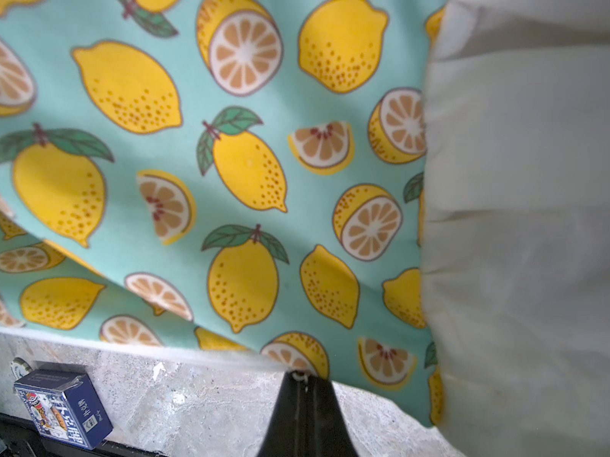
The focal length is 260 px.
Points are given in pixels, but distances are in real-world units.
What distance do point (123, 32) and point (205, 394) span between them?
0.20 meters

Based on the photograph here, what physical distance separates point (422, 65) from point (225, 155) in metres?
0.08

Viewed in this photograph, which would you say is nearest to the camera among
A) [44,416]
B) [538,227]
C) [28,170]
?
[28,170]

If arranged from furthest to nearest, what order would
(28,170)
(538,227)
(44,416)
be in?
(44,416) > (538,227) > (28,170)

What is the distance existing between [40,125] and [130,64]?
0.03 meters

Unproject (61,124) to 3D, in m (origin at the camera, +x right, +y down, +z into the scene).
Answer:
(-0.077, -0.030, 0.078)

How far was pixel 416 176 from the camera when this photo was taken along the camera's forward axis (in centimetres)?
10.6

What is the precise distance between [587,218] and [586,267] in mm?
17

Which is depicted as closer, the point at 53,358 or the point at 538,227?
the point at 538,227

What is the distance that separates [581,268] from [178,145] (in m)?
0.15

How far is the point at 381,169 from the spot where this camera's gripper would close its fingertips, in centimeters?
8.0

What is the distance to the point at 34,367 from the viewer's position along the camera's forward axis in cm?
25.8

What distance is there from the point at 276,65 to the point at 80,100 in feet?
0.21

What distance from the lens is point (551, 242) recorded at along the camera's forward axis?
9.4 centimetres

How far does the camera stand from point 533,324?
0.335ft

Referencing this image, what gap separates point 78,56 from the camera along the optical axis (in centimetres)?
7.9

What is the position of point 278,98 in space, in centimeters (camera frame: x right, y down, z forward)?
(-1.0, -4.4, 9.4)

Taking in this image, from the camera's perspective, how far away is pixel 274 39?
3.47 inches

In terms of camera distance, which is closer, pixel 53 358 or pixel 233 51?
pixel 233 51

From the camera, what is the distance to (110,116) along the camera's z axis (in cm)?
8.3

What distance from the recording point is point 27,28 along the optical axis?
0.247 feet

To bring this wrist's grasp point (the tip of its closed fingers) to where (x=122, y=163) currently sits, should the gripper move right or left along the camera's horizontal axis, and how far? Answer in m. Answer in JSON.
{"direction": "left", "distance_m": 0.059}

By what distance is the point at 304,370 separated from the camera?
9.3cm

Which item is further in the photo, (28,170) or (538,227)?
(538,227)

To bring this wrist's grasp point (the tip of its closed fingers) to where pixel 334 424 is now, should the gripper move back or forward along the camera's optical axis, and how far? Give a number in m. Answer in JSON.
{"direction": "back", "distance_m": 0.031}

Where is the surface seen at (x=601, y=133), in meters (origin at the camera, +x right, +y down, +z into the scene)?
(0.091, -0.027, 0.081)

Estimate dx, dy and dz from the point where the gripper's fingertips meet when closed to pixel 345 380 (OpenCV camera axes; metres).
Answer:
(0.017, 0.004, 0.003)
